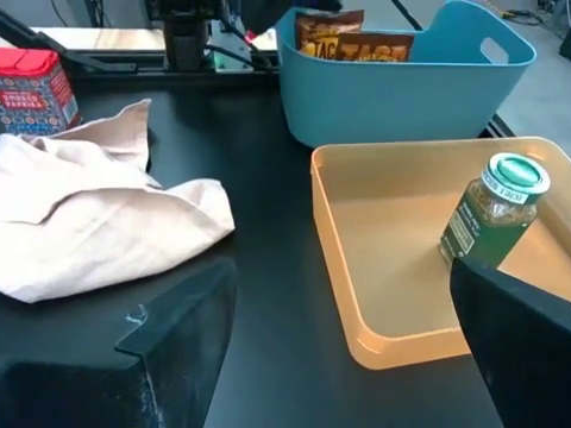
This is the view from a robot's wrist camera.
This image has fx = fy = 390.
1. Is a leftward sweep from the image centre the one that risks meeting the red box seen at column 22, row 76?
yes
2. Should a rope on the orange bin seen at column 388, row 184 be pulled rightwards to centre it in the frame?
no
